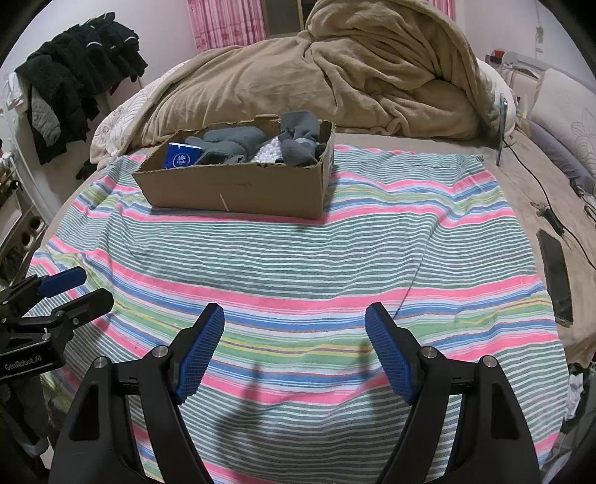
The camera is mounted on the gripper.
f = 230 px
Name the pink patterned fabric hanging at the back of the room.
Curtains
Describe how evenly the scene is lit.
Fairly evenly, with soft shadows
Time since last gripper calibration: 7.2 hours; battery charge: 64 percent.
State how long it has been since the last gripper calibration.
It has been 7.2 hours since the last gripper calibration.
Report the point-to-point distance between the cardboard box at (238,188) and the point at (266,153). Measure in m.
around 0.054m
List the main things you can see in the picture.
There is a bed with a striped cloth, a bunched-up tan blanket, an open box holding dark grey fabric items, dark clothes hanging at the left, pink curtains and black gripper arms with blue pads.
